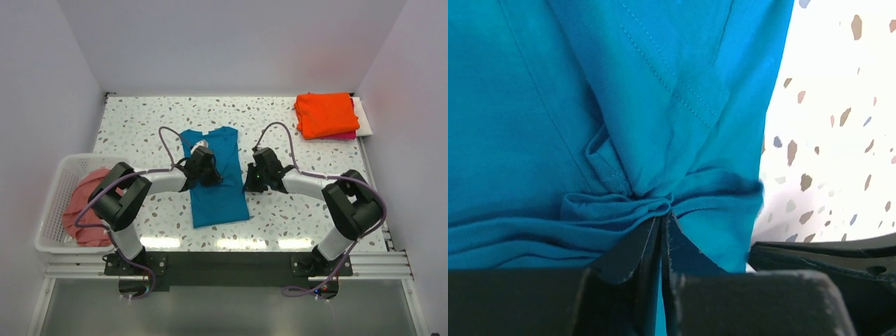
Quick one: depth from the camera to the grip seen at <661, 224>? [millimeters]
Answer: About 120 mm.
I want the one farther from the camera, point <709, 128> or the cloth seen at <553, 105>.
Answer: Point <709, 128> is deeper.
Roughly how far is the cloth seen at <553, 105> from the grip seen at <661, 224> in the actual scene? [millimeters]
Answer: That's roughly 66 mm.
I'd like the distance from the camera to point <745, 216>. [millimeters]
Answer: Around 183 mm.
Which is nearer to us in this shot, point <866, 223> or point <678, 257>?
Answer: Should be point <678, 257>.
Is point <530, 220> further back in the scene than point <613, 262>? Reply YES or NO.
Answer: YES
